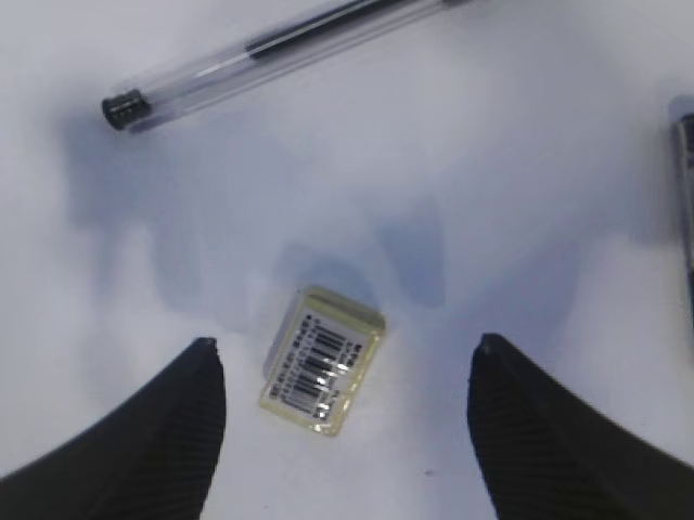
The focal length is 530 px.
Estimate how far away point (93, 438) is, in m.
0.08
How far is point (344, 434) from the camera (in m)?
0.15
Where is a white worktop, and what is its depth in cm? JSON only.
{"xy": [519, 161], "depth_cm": 13.2}
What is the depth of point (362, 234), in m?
0.14
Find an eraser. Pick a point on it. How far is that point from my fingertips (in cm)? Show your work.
Where the fingertips would meet: at (343, 351), depth ≈ 12.1 cm
Eraser: at (321, 360), depth ≈ 12.9 cm
Forward = object depth − fingertip depth = 12.9 − 12.1 = 0.8 cm
Right of the fingertips ≈ -0.5 cm
Down from the fingertips ≈ 0.4 cm
Straight-line distance = √(forward² + right² + down²) = √(0.8² + (-0.5)² + 0.4²) = 1.0 cm
